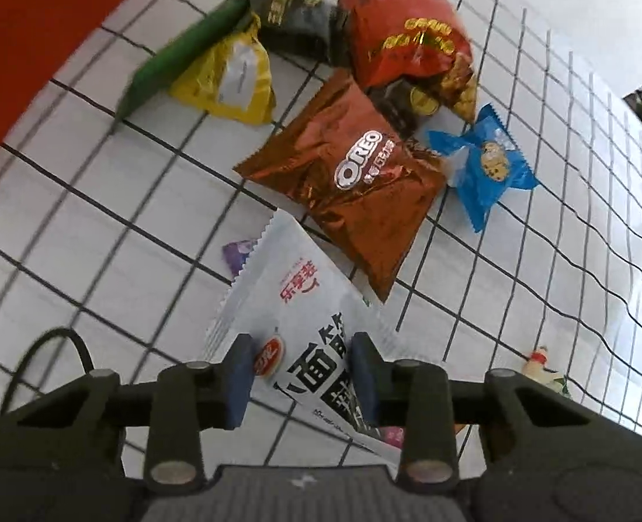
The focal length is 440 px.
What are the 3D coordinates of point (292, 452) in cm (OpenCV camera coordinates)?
(-1.4, 9.7, 20.8)

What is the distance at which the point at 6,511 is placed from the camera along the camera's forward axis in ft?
0.138

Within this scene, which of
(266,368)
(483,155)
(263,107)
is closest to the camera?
(266,368)

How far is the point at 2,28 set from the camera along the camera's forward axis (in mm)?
128

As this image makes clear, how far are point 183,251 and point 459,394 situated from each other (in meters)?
0.155

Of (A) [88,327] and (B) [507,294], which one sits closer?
(A) [88,327]

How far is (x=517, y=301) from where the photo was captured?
28.5 centimetres

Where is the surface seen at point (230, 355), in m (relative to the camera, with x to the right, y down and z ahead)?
(-0.024, 0.025, 0.114)

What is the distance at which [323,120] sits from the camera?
21.6 cm

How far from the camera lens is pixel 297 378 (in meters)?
0.145

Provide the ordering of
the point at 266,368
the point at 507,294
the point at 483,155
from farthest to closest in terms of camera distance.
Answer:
the point at 507,294
the point at 483,155
the point at 266,368

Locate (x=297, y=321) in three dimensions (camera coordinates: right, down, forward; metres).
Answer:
(-0.008, 0.020, 0.146)

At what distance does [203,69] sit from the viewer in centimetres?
20.4

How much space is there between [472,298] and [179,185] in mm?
190

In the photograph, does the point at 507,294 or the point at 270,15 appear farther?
the point at 507,294

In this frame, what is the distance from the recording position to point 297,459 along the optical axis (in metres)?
0.208

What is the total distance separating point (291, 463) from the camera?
0.207 meters

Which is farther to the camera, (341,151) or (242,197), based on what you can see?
(242,197)

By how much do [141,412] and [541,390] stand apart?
89mm

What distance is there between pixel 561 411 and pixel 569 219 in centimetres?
30.6

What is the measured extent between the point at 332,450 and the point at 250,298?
0.388 feet

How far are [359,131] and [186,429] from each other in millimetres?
173

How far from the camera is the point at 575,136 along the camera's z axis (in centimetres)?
36.2
